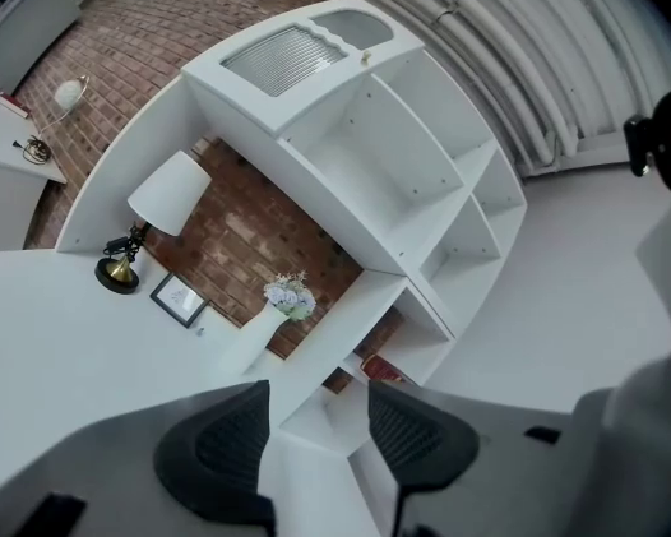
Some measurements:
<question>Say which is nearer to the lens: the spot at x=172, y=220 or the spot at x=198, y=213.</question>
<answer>The spot at x=172, y=220</answer>
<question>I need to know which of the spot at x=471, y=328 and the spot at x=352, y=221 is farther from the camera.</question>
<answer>The spot at x=471, y=328</answer>
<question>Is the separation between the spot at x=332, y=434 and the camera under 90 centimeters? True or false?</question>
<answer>True</answer>
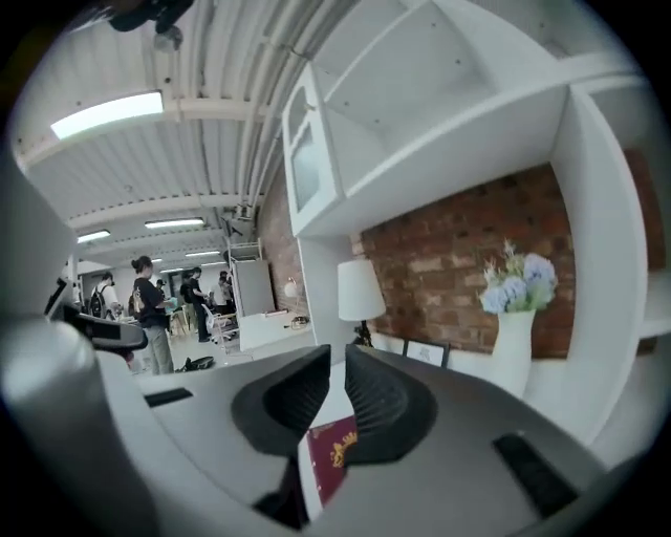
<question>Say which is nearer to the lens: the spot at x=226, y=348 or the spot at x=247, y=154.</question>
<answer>The spot at x=247, y=154</answer>
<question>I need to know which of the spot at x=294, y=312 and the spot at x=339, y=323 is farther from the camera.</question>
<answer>The spot at x=294, y=312</answer>
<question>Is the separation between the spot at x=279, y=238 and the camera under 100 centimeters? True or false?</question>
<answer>False</answer>
